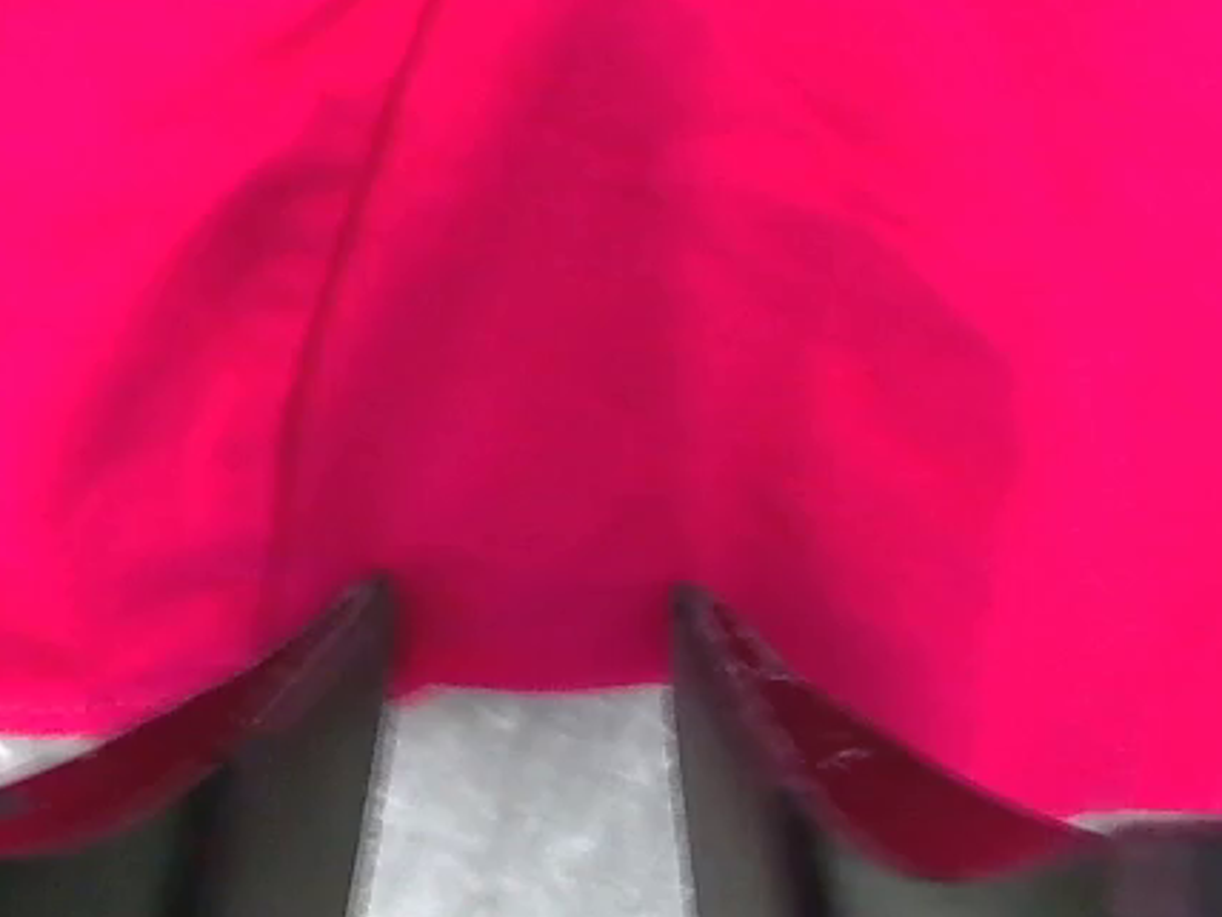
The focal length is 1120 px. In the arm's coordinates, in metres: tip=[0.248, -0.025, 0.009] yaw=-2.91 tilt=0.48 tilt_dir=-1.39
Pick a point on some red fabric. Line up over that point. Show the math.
Red fabric: pixel (909, 215)
Going straight down, the gripper lands at: (528, 591)
Gap right in the image ≈ 0.046 m
Gap up in the image ≈ 0.052 m
Image right, in the arm's axes = (cos(yaw), sin(yaw)) = (cos(-2.91), sin(-2.91)) = (-0.973, -0.230)
Image up, in the arm's axes = (-sin(yaw), cos(yaw)) = (0.230, -0.973)
Move = gap right × image right + gap up × image up = 0.046 × (-0.973, -0.230) + 0.052 × (0.230, -0.973) = (-0.033, -0.061) m
Target = tip + move = (0.248, -0.025) + (-0.033, -0.061) = (0.215, -0.086) m
Length of the move = √((-0.033)² + (-0.061)²) = 0.069 m
Lined up before the move (within 0.02 m)? 0.069 ≥ 0.02, so no
